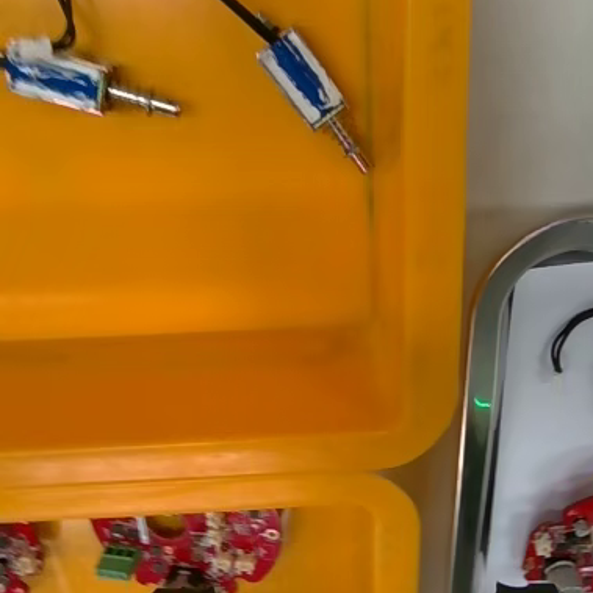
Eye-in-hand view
From where the picture was taken, the round red circuit board at <226, 551> is about 28.4 centimeters away.
Measured from the camera, the green terminal block at <113, 560> is 28.3 centimeters away.
Measured across, the green terminal block at <113, 560> comes to 1.7 centimeters.
The depth of the metal tray is 22.7 centimeters.
